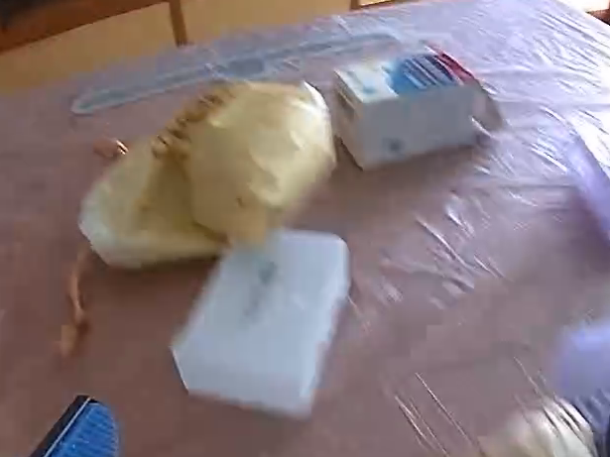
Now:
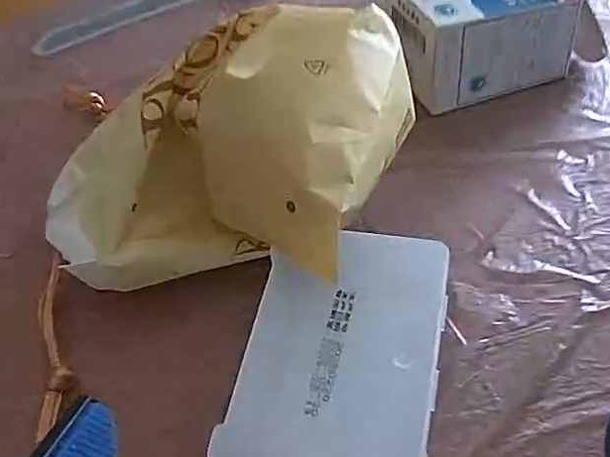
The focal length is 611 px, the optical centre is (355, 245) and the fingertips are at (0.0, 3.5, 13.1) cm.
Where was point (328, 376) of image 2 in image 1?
[255, 311]
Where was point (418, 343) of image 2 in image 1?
[318, 296]
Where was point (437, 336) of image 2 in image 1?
[334, 298]
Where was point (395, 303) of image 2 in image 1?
[304, 270]
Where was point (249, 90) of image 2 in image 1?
[222, 135]
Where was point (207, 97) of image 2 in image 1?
[195, 140]
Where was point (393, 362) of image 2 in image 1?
[298, 305]
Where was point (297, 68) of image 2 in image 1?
[253, 122]
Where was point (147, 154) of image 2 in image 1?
[155, 174]
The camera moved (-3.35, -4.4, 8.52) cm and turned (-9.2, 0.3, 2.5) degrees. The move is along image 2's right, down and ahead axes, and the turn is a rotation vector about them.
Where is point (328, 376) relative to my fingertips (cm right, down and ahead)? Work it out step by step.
Same point in image 1: (255, 311)
Lens distortion: small
Without the rotation = (255, 311) rotated by (9.2, -0.3, -2.5) degrees = (253, 217)
Shift in y = 217 - 376 = -159 px
Pixels from centre = 217 - 245 = -28 px
Depth = (focal length · move down - pixels from centre · move ahead) / shift = (611 · (-4.4) - (-28) · 8.52) / (-159) = (-2688.4 - (-238.56)) / (-159) = -2449.84 / (-159) = 15.4 cm
Right of the camera = (x - centre x) · depth / focal length = (328 - 355) · 15.4 / 611 = -0.7 cm
Down from the camera = (y - centre y) · depth / focal length = (376 - 245) · 15.4 / 611 = 3.3 cm
From the fingertips = (right, down, depth) - fingertips = (-0.7, 3.3, 15.4) - (0.0, 3.5, 13.1) = (-0.7, -0.2, 2.3) cm
Between the fingers? no
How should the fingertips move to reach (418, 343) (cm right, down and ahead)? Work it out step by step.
Same point in image 1: (318, 296)
Lens distortion: small
Without the rotation = (318, 296) rotated by (9.2, -0.3, -2.5) degrees = (315, 199)
Shift in y = 199 - 343 = -144 px
Pixels from centre = 199 - 245 = -46 px
Depth = (focal length · move down - pixels from centre · move ahead) / shift = (611 · (-4.4) - (-46) · 8.52) / (-144) = (-2688.4 - (-391.92)) / (-144) = -2296.48 / (-144) = 15.9 cm
Right of the camera = (x - centre x) · depth / focal length = (418 - 355) · 15.9 / 611 = 1.6 cm
Down from the camera = (y - centre y) · depth / focal length = (343 - 245) · 15.9 / 611 = 2.6 cm
From the fingertips = (right, down, depth) - fingertips = (1.6, 2.6, 15.9) - (0.0, 3.5, 13.1) = (1.6, -0.9, 2.8) cm
Between the fingers? no
